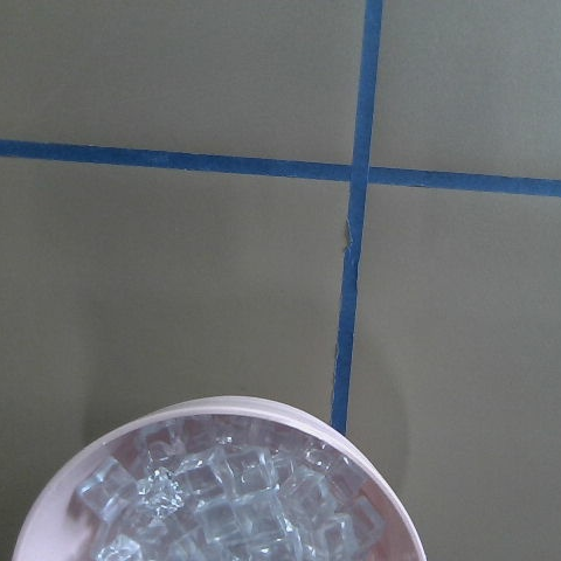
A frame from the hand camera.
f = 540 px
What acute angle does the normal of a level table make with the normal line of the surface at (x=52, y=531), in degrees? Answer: 82
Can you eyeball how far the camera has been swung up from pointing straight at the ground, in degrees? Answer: 8
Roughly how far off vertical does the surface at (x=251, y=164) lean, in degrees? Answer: 90
